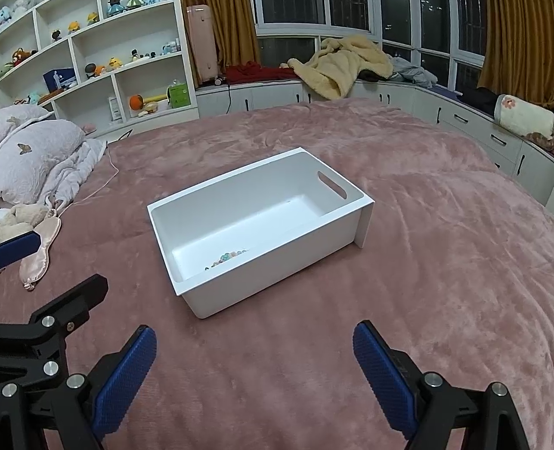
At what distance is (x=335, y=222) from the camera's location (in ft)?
1.188

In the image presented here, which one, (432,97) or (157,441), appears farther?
(432,97)

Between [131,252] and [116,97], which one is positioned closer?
[131,252]

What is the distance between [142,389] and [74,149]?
1.018 metres

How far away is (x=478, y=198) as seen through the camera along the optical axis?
52.3 centimetres

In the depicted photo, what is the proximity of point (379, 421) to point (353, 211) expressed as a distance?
0.893 feet

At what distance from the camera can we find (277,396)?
0.868 feet

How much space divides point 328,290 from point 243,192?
0.721 ft

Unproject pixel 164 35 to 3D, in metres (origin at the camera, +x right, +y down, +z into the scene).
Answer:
(-0.548, -1.002, 1.016)

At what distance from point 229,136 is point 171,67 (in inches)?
24.63

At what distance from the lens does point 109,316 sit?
342mm

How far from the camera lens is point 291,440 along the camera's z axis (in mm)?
221

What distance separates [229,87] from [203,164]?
105.3 cm

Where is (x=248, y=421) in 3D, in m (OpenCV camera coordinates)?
(-0.029, 0.225, 0.241)

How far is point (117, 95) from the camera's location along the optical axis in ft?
3.359

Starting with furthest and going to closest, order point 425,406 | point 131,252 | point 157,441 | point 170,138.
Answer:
1. point 170,138
2. point 131,252
3. point 157,441
4. point 425,406

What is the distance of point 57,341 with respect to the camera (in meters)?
0.078

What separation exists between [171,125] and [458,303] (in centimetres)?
125.8

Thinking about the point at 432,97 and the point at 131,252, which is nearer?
the point at 131,252

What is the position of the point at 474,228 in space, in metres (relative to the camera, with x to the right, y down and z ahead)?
(0.424, -0.004, 0.449)

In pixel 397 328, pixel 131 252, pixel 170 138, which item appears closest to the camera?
pixel 397 328

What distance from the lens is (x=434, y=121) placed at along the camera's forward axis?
5.709ft

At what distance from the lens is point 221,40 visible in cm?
154.9
